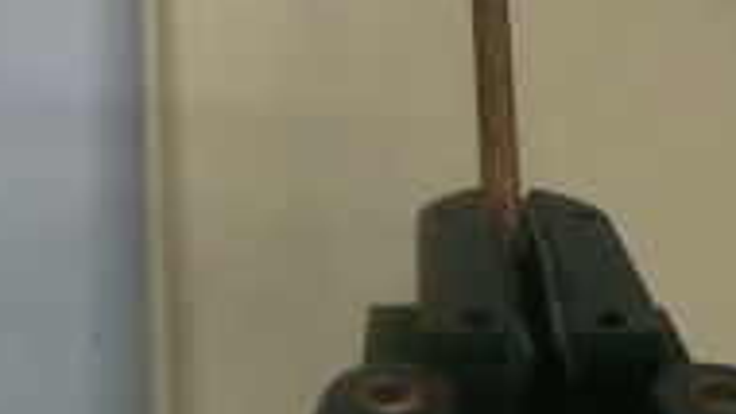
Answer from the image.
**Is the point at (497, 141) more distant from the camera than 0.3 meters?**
No

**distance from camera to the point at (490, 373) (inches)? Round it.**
3 inches

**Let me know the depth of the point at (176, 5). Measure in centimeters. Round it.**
20 centimeters

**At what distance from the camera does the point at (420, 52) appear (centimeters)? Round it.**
22 centimeters

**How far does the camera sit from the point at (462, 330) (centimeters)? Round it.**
8 centimeters

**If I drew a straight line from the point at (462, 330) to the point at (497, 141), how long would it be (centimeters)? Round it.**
5 centimeters

